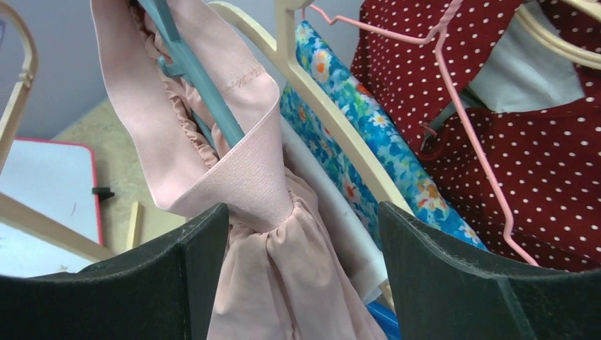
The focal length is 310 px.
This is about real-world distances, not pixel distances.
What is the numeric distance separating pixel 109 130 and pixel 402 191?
738mm

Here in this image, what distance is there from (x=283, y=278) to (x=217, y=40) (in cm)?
17.2

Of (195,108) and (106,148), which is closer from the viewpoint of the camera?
(195,108)

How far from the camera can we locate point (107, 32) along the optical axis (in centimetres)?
22.9

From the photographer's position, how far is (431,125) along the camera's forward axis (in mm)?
271

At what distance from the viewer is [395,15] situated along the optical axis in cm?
30.9

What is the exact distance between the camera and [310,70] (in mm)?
353

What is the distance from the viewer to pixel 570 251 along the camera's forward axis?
0.845 feet

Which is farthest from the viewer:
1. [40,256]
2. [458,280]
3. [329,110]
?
[40,256]

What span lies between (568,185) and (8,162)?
800 mm

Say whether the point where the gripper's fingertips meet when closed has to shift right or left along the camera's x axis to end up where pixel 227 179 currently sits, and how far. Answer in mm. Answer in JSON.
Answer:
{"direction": "left", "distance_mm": 36}

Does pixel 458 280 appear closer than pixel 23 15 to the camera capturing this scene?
Yes

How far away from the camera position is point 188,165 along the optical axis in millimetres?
230

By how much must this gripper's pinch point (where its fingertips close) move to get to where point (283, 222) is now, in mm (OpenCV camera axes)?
(-10, 9, 4)

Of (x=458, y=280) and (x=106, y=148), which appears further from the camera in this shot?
(x=106, y=148)

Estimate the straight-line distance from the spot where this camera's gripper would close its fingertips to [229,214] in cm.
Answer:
3.8

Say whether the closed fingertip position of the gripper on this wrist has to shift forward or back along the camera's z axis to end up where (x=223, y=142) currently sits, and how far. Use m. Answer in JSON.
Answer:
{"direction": "forward", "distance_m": 0.071}

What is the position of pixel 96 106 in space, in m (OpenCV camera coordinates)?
(-0.538, -0.176, 0.781)

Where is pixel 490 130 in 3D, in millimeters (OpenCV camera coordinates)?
(165, -40, 272)

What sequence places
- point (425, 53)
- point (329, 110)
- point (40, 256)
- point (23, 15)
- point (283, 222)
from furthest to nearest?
point (23, 15) → point (40, 256) → point (425, 53) → point (329, 110) → point (283, 222)

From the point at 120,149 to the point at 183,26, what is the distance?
608mm

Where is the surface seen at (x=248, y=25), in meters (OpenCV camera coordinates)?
(-0.042, -0.109, 0.221)

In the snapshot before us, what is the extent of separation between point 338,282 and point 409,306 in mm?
75

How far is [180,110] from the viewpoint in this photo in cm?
25.4

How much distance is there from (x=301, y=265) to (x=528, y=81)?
0.237 metres

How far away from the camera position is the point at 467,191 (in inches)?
11.45

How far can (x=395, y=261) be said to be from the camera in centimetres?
12.1
